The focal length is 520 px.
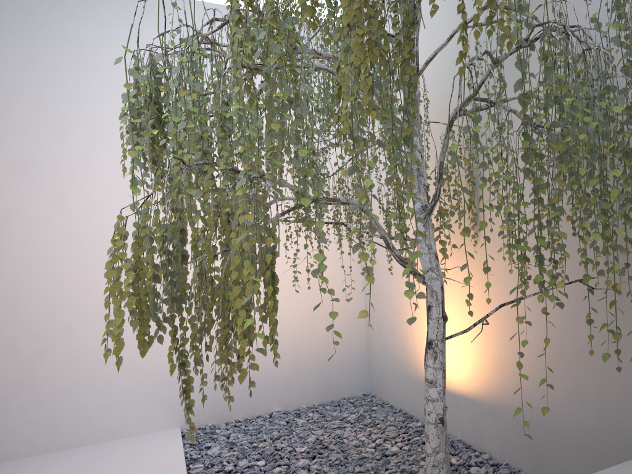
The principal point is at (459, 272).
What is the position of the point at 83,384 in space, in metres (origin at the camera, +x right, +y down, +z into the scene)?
(-2.58, 0.77, 3.56)

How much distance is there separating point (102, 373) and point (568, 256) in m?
3.67

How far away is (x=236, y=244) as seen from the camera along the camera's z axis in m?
1.33

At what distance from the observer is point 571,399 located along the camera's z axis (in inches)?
90.8

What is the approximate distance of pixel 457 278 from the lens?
10.3ft

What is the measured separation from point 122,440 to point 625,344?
350cm

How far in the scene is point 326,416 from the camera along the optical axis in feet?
13.0

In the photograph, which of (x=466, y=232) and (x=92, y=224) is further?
(x=92, y=224)

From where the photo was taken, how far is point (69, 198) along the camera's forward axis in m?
3.53

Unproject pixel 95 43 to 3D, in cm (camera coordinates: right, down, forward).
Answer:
(-259, -159, 362)

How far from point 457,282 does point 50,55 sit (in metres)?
3.18

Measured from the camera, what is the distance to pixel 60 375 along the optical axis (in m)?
3.49

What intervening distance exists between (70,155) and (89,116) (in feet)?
1.00

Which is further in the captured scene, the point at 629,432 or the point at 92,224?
the point at 92,224

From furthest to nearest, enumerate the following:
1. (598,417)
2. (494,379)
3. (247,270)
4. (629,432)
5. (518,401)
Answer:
(494,379) > (518,401) > (598,417) > (629,432) > (247,270)

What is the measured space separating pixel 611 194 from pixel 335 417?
3.27 m

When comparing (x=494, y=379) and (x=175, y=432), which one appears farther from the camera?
(x=175, y=432)

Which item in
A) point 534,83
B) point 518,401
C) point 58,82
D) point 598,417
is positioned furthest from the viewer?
point 58,82

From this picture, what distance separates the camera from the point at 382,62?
1.36 meters

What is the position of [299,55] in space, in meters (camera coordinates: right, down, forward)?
(-0.71, -0.92, 2.22)

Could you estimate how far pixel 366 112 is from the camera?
4.18 ft

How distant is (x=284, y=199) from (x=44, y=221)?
102 inches

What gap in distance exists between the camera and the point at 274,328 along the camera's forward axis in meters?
1.37
